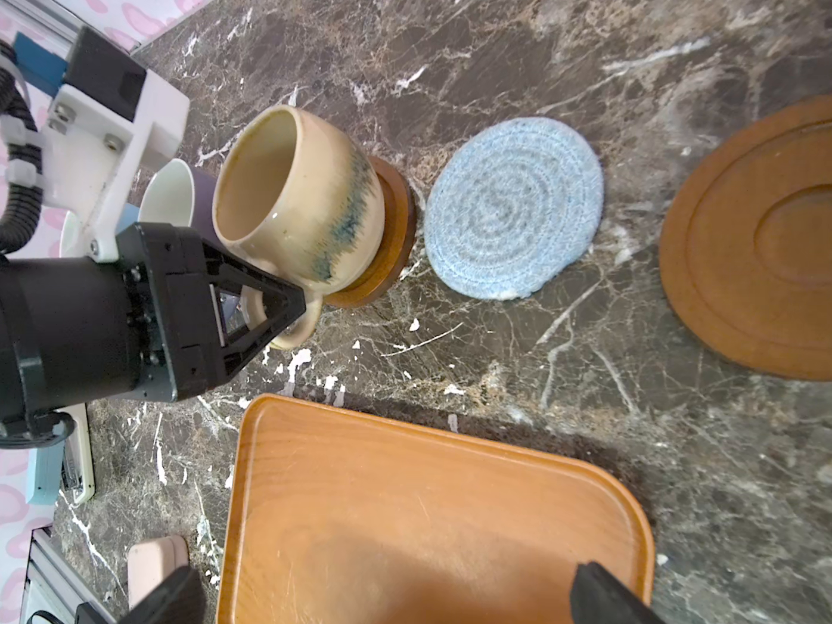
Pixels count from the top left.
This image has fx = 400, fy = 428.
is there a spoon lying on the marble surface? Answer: no, there's no spoon
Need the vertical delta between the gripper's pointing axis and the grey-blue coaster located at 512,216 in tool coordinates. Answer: Estimate: 2.0 inches up.
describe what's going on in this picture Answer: a black robot gripper is at the handle of a cream mug with a blue-green drip pattern, which is tipped over by a round wooden coaster. around it on a dark marbled surface are a light blue woven mat, a bigger round brown wooden piece and an orange-brown tray. a few other items, including another cup, are partly hidden behind the robot arm on the left.
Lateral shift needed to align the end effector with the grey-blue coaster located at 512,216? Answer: Looks like 3.1 inches to the right.
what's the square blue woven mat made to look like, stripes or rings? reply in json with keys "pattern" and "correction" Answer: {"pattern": "concentric rings", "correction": "the blue woven mat is round, not square"}
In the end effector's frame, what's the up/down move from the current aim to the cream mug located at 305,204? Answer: 2.4 inches up in the wrist view.
